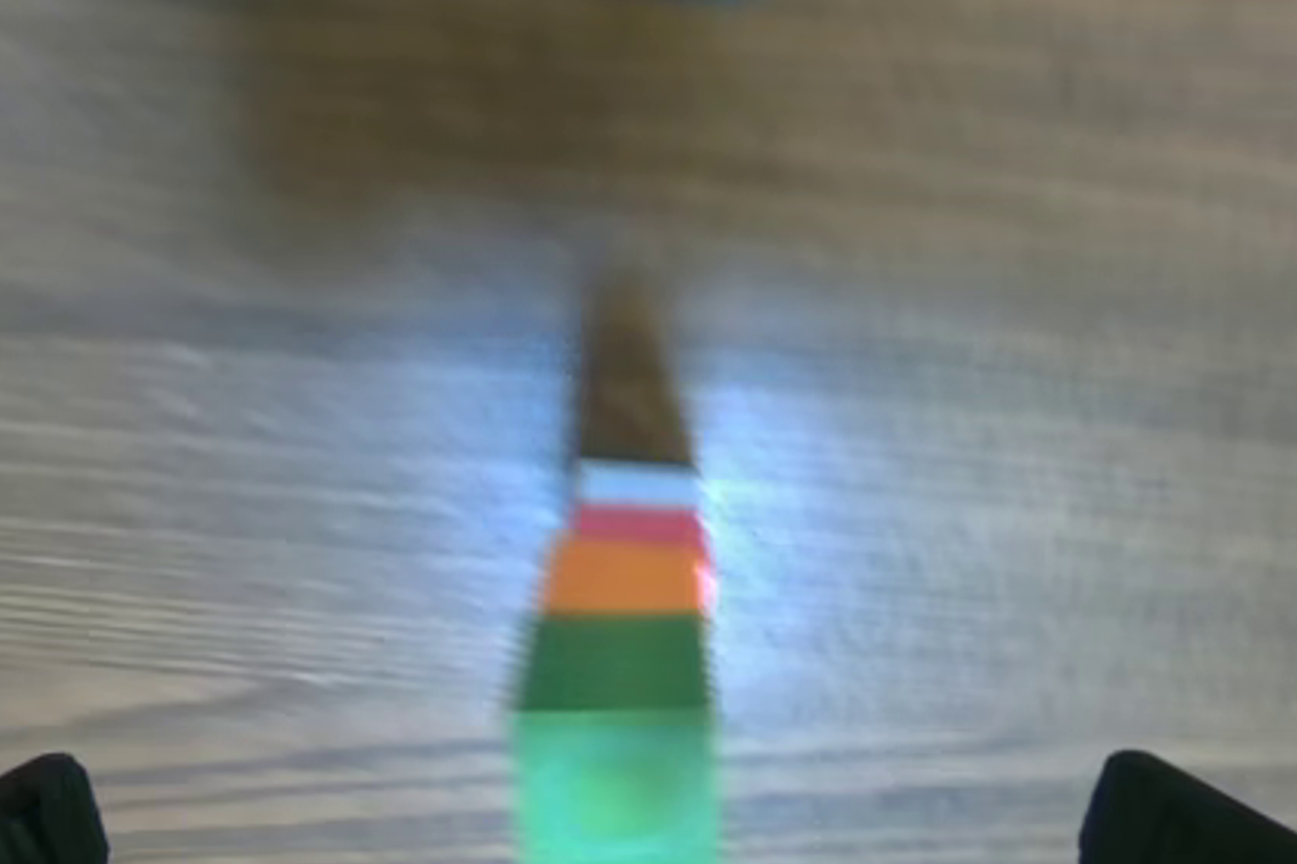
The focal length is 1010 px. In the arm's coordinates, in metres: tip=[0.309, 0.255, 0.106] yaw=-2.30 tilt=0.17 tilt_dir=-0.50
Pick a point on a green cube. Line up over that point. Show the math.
Green cube: at (613, 791)
Where the gripper would land: (593, 650)
Gap right in the image ~ 0.003 m
Gap up in the image ~ -0.014 m
Image right, in the arm's axes = (cos(yaw), sin(yaw)) = (cos(-2.30), sin(-2.30)) = (-0.666, -0.746)
Image up, in the arm's axes = (-sin(yaw), cos(yaw)) = (0.746, -0.666)
Move = gap right * image right + gap up * image up = 0.003 * (-0.666, -0.746) + (-0.014) * (0.746, -0.666) = (-0.012, 0.007) m
Goal = tip + move = (0.309, 0.255) + (-0.012, 0.007) = (0.297, 0.262) m
Length of the move = sqrt((-0.012)**2 + 0.007**2) = 0.014 m
Lined up already (within 0.02 m)? 0.014 < 0.02, so yes
